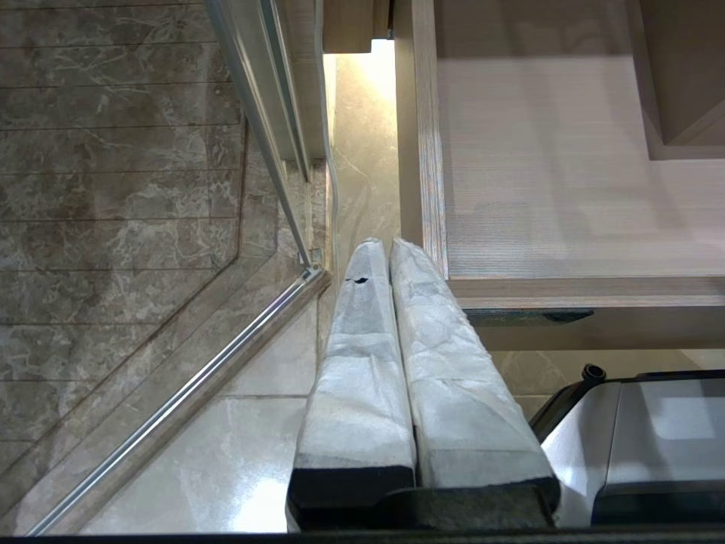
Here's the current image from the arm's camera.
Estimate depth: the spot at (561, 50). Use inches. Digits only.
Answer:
19.0
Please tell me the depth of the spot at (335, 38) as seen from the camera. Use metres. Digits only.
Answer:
0.523
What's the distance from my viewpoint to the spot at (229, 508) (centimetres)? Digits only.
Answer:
58.3
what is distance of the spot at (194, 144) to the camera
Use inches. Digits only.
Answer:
27.5
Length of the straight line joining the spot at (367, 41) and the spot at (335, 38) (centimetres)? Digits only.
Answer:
3.5
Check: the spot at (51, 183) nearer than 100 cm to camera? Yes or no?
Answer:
Yes
